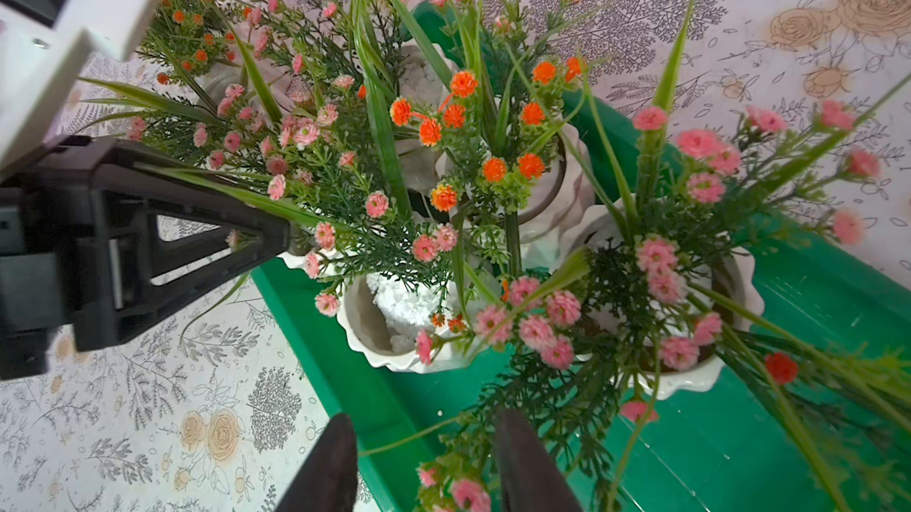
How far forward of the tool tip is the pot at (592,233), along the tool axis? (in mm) Approximately 123 mm
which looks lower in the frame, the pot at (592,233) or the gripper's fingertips The gripper's fingertips
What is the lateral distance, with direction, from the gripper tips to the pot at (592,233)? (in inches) 3.4 in to the right
